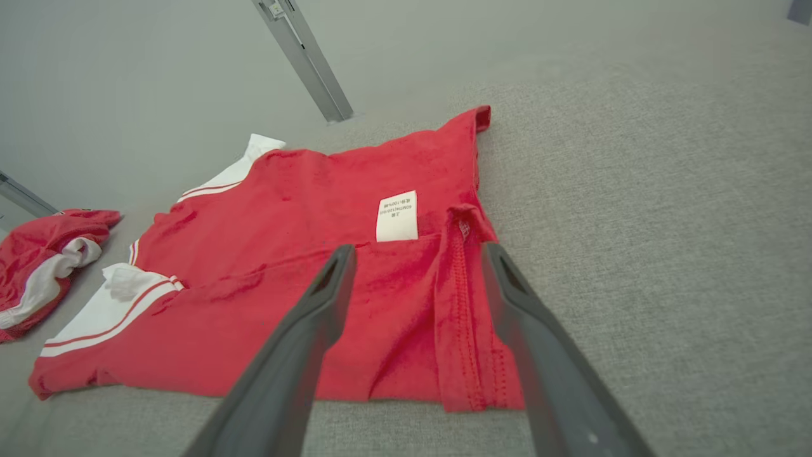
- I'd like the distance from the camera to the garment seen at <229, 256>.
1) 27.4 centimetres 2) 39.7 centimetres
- 1) 27.4 centimetres
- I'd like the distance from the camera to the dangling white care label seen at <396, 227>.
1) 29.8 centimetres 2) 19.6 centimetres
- 2) 19.6 centimetres
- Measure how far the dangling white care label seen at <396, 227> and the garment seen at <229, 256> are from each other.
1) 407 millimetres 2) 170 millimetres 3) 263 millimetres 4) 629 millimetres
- 2) 170 millimetres
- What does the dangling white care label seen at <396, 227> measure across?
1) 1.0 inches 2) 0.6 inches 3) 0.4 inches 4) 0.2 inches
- 1) 1.0 inches
